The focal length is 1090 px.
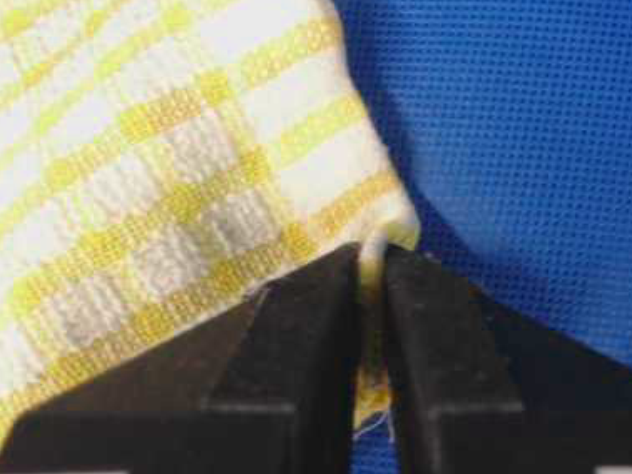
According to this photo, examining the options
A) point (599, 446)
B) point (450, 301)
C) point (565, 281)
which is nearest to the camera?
point (599, 446)

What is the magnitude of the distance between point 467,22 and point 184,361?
0.093 meters

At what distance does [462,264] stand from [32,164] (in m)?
0.072

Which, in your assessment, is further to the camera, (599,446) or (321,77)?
(321,77)

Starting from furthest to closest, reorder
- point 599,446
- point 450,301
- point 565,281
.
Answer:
point 565,281 > point 450,301 > point 599,446

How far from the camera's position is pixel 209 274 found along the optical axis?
0.574 ft

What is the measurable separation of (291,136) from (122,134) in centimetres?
2.7

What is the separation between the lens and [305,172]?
0.579ft

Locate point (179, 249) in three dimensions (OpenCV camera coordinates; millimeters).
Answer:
(-22, 2, 175)

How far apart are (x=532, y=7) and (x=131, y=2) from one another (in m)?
0.067

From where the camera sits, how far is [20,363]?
17.3cm

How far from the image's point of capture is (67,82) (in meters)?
0.184

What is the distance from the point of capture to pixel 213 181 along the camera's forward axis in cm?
17.8

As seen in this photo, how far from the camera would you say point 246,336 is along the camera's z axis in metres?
0.111

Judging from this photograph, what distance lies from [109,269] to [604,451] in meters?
0.109

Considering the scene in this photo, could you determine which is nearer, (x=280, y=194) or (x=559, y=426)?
(x=559, y=426)

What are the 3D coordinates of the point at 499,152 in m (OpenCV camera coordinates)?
(0.029, -0.013, 0.169)

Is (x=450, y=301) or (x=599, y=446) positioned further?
(x=450, y=301)

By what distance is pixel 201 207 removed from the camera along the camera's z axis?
0.580ft

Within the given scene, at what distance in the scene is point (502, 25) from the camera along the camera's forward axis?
0.568 ft

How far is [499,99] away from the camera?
0.171 m

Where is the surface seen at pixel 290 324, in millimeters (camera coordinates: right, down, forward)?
(-3, 9, 116)
